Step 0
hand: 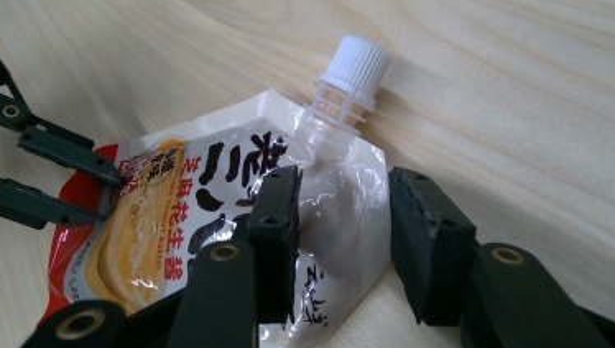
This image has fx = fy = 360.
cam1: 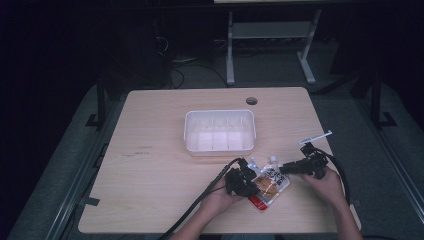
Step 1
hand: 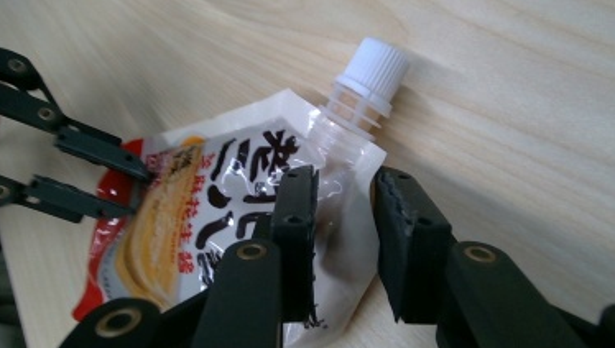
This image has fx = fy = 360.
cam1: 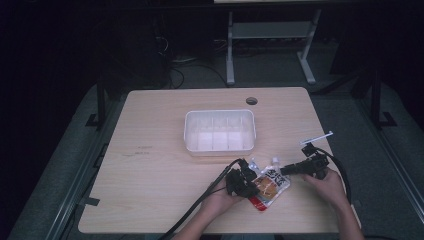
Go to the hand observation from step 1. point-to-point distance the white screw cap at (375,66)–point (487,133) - 41 mm
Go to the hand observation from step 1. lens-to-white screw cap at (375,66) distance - 95 mm
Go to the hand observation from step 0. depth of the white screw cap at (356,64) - 109 mm
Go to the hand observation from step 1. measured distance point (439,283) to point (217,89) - 140 mm
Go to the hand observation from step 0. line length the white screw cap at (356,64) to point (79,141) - 131 mm
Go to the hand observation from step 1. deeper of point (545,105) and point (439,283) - point (545,105)
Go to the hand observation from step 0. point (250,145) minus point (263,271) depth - 59 mm
